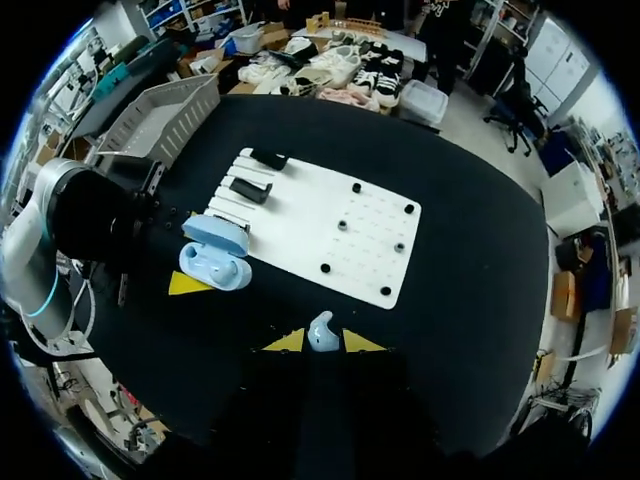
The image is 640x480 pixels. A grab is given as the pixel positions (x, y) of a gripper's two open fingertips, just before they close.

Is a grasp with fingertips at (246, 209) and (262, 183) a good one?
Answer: Yes

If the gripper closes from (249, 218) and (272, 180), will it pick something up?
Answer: Yes

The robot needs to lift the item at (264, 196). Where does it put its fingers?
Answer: [[246, 208], [260, 183]]

